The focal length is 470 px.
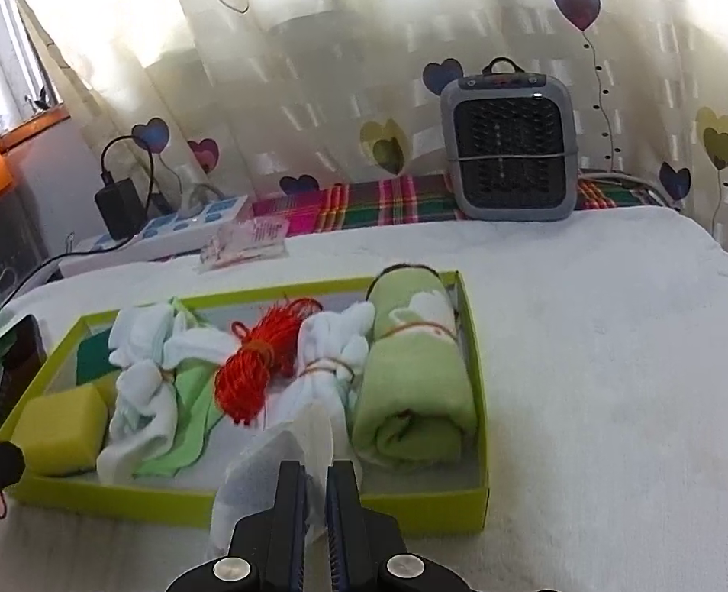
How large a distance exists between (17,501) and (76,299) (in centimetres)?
25.5

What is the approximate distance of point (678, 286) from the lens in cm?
28.5

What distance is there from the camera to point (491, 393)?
0.236 metres

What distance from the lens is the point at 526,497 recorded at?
18.0 centimetres

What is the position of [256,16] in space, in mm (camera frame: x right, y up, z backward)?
(-105, 307, -434)

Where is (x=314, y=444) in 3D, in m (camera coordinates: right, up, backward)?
(-0.014, -0.044, -0.133)

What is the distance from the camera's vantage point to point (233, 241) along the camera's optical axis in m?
0.436

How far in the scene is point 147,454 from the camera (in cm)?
20.8

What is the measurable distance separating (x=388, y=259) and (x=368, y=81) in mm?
235

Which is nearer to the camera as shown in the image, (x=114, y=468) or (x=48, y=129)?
(x=114, y=468)

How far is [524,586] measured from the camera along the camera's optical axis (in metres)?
0.147

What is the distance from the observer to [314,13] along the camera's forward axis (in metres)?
0.453

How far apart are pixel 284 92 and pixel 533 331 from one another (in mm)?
379

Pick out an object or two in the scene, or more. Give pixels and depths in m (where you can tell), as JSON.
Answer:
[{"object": "white pouch", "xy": [272, 467]}, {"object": "green towel roll", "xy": [413, 372], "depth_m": 0.192}]

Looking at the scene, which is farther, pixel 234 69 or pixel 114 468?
pixel 234 69

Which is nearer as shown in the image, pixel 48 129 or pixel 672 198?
pixel 672 198

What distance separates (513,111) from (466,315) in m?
0.215

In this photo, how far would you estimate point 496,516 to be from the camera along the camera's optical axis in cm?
17.6
